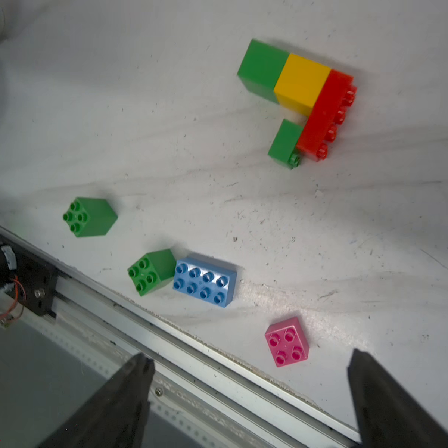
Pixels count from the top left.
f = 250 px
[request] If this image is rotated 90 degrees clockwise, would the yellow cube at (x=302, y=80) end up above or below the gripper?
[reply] below
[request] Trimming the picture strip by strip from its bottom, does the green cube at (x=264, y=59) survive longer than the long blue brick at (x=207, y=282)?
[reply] yes
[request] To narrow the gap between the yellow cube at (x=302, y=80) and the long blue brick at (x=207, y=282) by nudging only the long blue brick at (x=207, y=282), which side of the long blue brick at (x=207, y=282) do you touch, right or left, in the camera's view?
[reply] left
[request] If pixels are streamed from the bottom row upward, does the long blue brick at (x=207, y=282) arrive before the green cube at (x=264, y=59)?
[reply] yes
